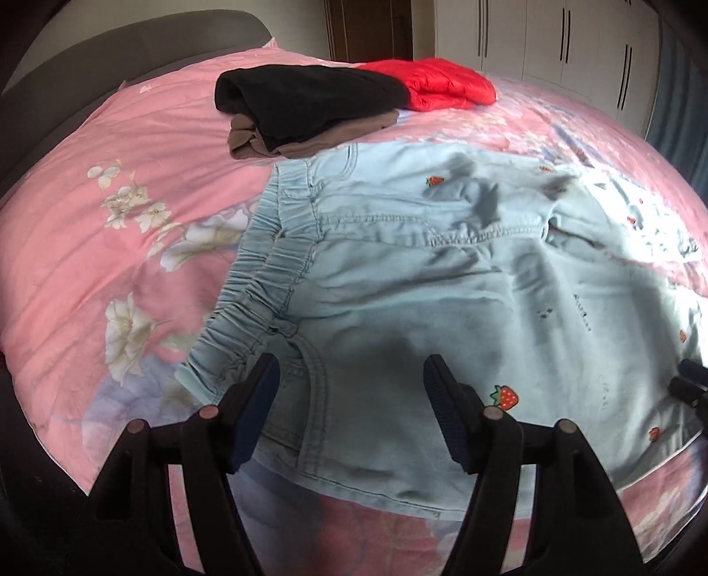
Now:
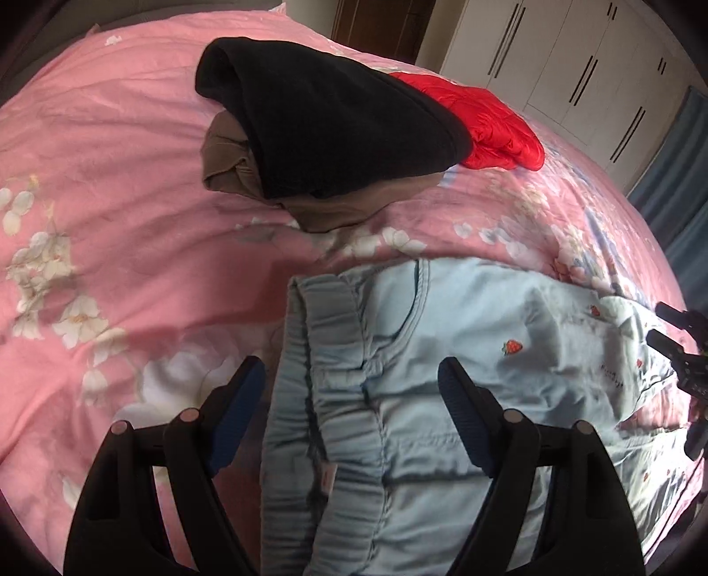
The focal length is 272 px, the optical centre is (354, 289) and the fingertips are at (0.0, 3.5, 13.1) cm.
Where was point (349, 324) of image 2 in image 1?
[302, 175]
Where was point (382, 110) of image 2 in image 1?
[331, 86]
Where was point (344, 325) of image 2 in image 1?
[299, 175]
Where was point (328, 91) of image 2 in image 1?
[294, 84]
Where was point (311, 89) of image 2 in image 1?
[283, 86]
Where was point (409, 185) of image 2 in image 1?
[362, 125]
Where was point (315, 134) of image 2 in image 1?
[287, 106]
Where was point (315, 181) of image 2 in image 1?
[295, 131]
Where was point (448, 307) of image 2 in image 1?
[374, 164]
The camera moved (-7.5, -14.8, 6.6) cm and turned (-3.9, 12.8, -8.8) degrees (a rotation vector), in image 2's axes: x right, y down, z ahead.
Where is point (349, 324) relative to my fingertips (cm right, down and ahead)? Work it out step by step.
Match in image 1: (302, 175)
Lens distortion: too large to triangulate
Depth by eye ~ 14.4 cm
Right of the camera = (x - centre x) * depth / focal length = (349 - 354) * 14.4 / 272 = -0.3 cm
Down from the camera = (y - centre y) * depth / focal length = (324 - 289) * 14.4 / 272 = 1.9 cm
Offset = (right, down, depth) - fingertips = (-0.3, 1.9, 14.4) - (0.0, 3.5, 13.1) = (-0.3, -1.6, 1.3) cm
If I closed now, would that point be between the fingertips? no
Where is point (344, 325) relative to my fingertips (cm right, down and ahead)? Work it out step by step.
Match in image 1: (299, 175)
Lens distortion: too large to triangulate
Depth by eye ~ 14.3 cm
Right of the camera = (x - centre x) * depth / focal length = (344 - 354) * 14.3 / 272 = -0.5 cm
Down from the camera = (y - centre y) * depth / focal length = (325 - 289) * 14.3 / 272 = 1.9 cm
Offset = (right, down, depth) - fingertips = (-0.5, 1.9, 14.3) - (0.0, 3.5, 13.1) = (-0.5, -1.6, 1.2) cm
If I closed now, would that point be between the fingertips? no
